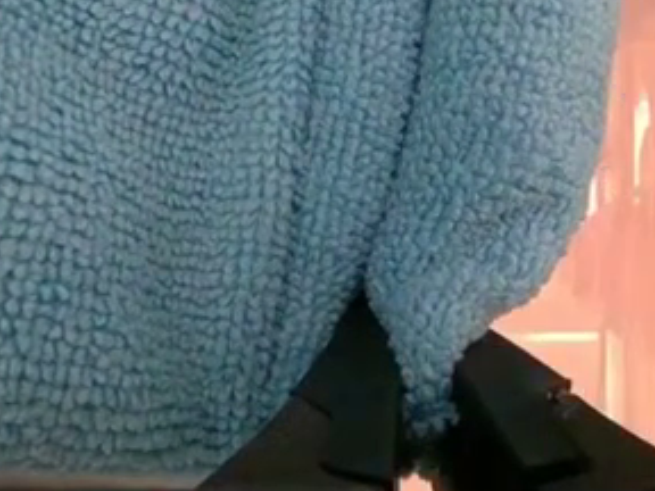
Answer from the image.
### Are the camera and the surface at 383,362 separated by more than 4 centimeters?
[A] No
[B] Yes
B

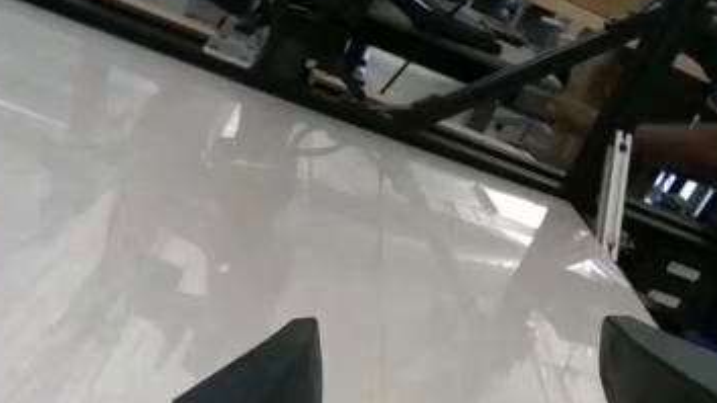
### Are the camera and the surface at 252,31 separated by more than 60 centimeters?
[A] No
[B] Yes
B

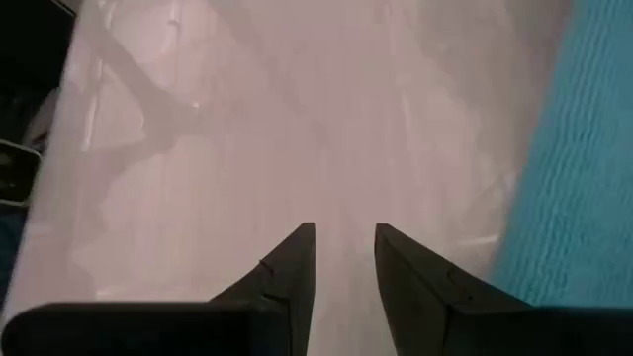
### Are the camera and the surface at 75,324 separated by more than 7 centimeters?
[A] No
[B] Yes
A

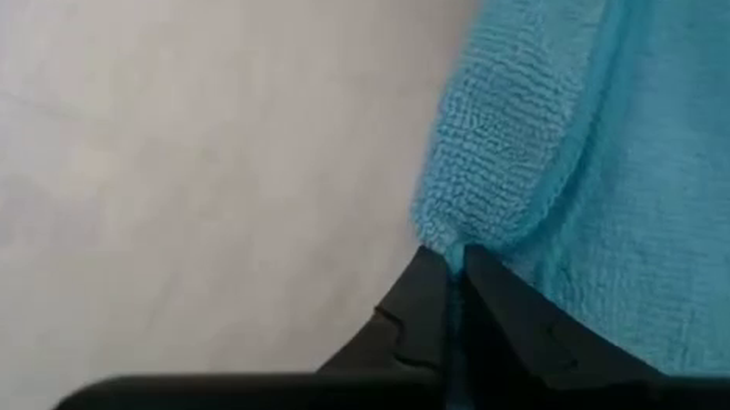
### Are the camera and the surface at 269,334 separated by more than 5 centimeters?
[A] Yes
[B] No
A

